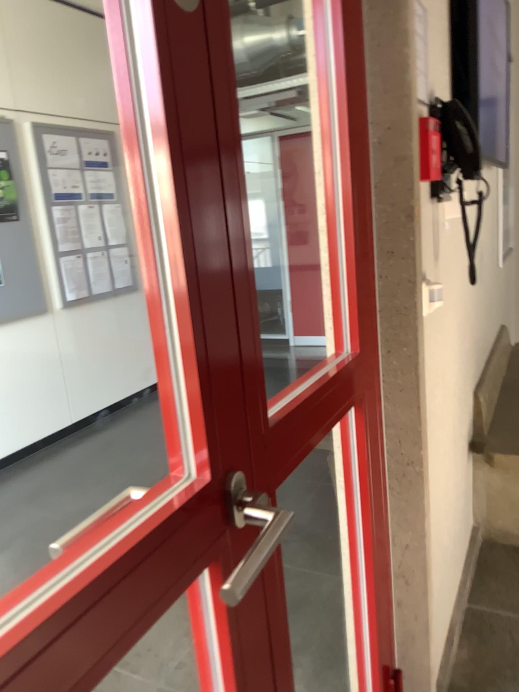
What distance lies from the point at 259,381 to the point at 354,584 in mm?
753

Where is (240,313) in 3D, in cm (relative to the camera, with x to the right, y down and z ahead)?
(-2, -4, 68)

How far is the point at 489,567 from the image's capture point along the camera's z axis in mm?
2166

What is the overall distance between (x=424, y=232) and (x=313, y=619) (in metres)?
1.35

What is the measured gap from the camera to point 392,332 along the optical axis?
1232 mm

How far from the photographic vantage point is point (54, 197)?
3812 millimetres

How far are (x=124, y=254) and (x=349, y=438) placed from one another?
12.3 ft

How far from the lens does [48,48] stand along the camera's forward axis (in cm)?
378

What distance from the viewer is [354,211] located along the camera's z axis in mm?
1093

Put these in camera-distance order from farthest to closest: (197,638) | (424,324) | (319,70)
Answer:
(424,324) → (319,70) → (197,638)

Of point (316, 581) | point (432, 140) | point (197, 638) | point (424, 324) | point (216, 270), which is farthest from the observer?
point (316, 581)

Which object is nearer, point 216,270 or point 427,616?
point 216,270

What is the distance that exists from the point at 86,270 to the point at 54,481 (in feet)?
5.12

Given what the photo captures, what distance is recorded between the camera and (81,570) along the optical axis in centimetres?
48

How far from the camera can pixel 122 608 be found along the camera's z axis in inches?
19.8

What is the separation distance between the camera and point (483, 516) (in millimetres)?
2336

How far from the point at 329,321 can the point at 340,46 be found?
508mm

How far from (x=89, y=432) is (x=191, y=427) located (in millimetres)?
3686

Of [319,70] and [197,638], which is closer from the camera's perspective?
[197,638]

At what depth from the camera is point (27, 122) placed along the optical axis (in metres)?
3.62

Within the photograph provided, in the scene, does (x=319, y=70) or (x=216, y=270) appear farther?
(x=319, y=70)

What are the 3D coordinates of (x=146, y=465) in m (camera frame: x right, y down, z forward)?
(-0.69, 0.73, 3.47)

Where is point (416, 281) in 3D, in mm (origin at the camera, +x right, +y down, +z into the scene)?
(341, -137, 1253)
